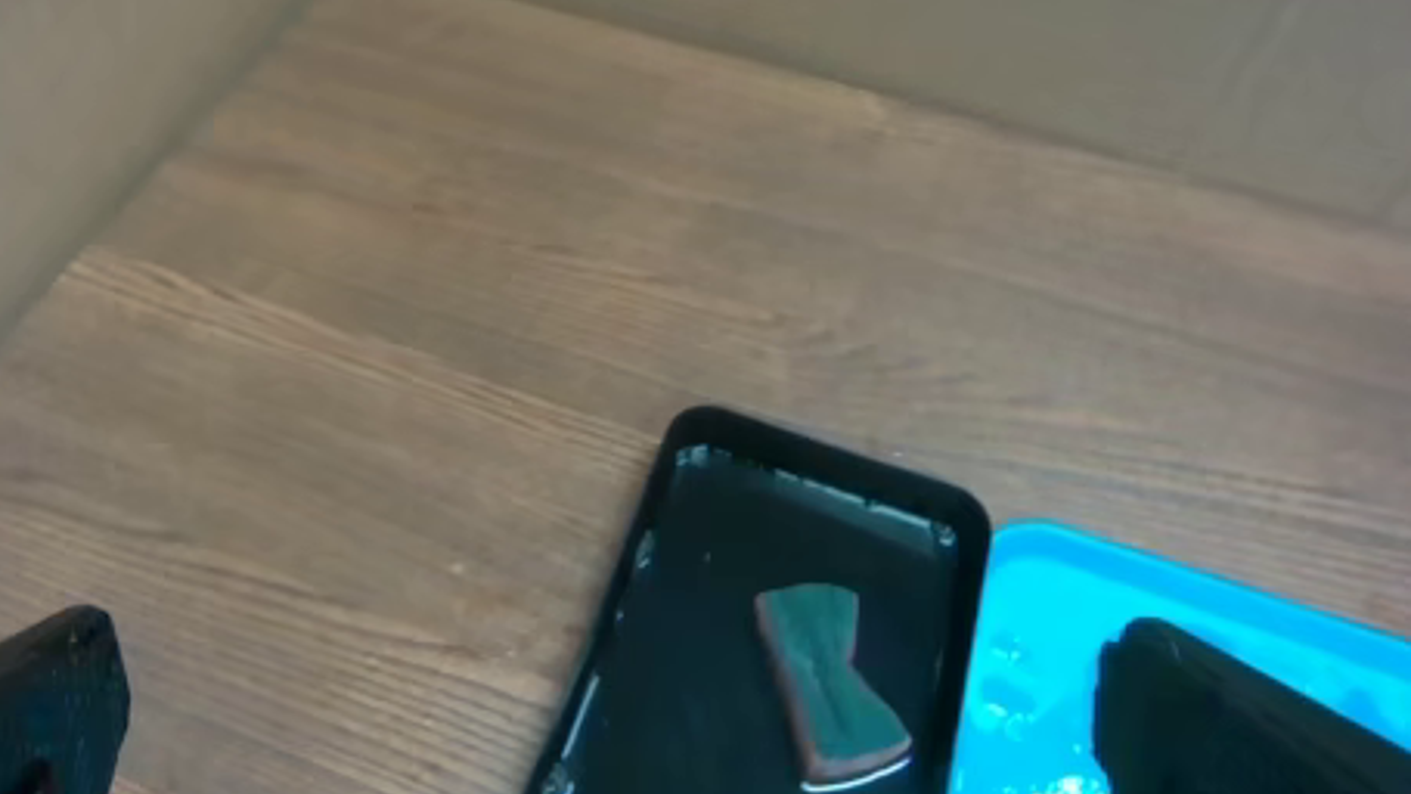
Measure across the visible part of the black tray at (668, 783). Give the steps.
True size ~ 19.0 cm
Edge pixels: (598, 632), (958, 695)
Apparent size = sqrt((958 - 598)**2 + (695 - 632)**2) = 365 px
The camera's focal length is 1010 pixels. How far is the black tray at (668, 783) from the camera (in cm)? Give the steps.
Depth = focal length * true size / apparent size = 1010 * 19.0 / 365 = 52.6 cm
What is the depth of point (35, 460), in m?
0.597
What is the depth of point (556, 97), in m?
0.810
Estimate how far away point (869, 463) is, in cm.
57.4
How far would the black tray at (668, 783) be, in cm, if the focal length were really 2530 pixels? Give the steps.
Depth = focal length * true size / apparent size = 2530 * 19.0 / 365 = 131.7 cm
